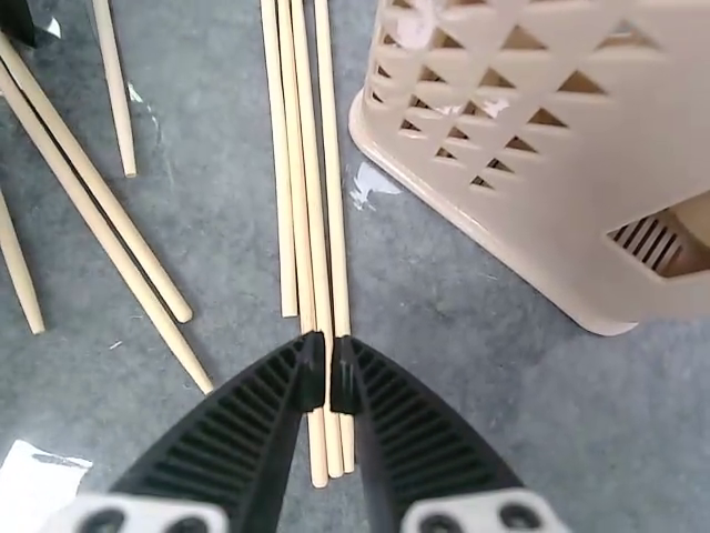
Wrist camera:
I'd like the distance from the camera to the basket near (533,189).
Approx. 6 in

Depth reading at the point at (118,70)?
Approx. 8 in

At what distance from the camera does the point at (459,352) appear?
Approx. 8 in

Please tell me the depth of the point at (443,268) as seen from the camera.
Approx. 8 in

